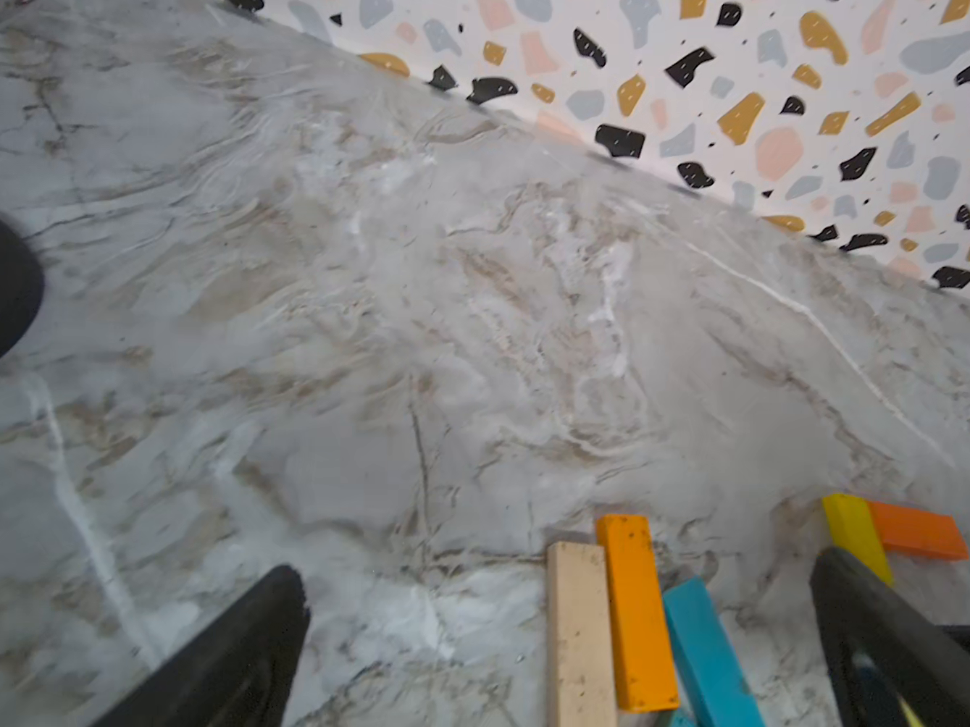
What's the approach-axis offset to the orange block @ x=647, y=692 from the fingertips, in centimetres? around 7.3 cm
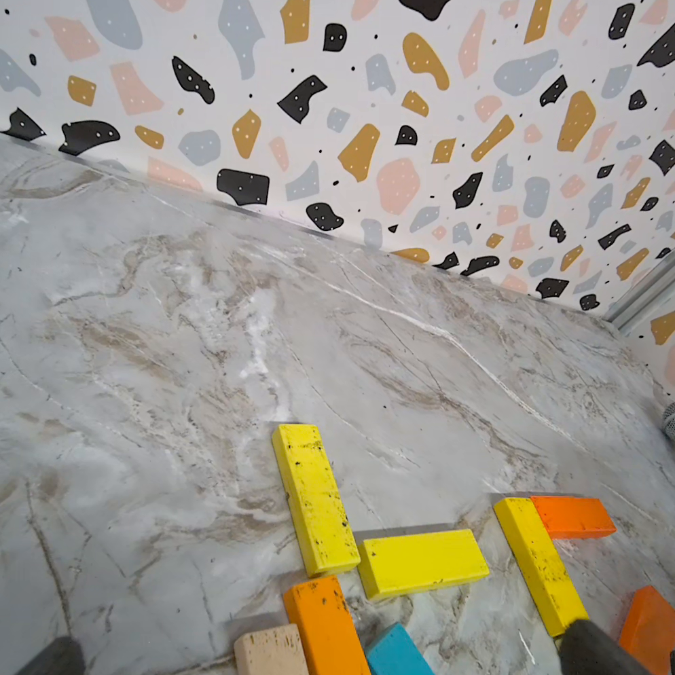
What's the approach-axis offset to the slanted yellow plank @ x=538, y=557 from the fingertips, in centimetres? around 17.7 cm
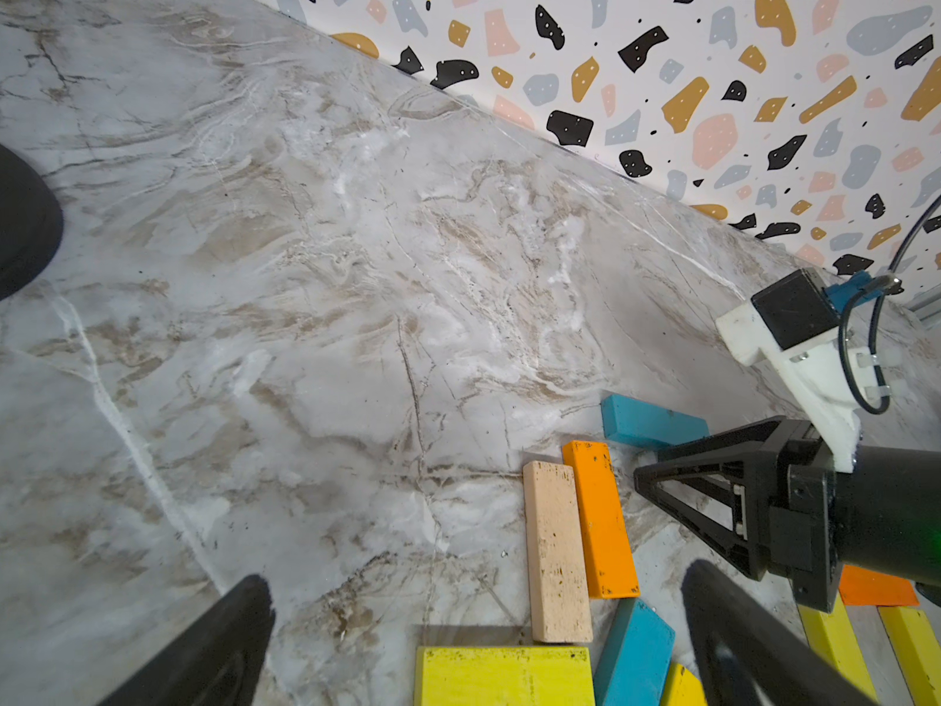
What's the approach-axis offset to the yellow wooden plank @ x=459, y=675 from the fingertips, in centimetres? around 4.0 cm
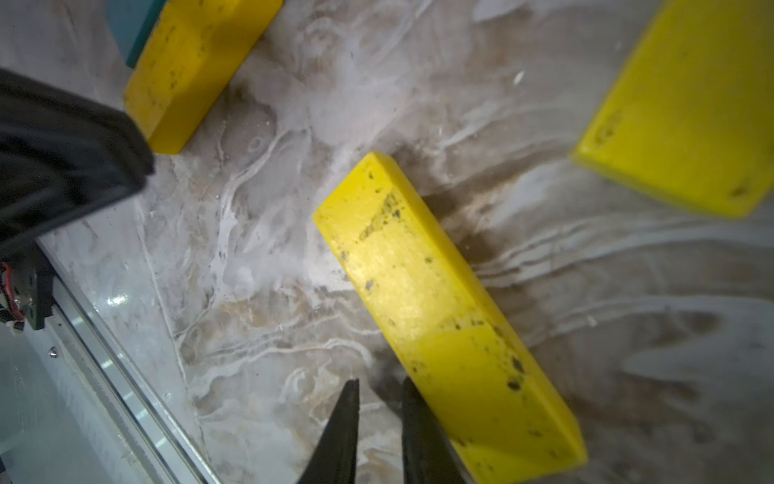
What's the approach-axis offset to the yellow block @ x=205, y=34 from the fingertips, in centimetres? around 5.5 cm
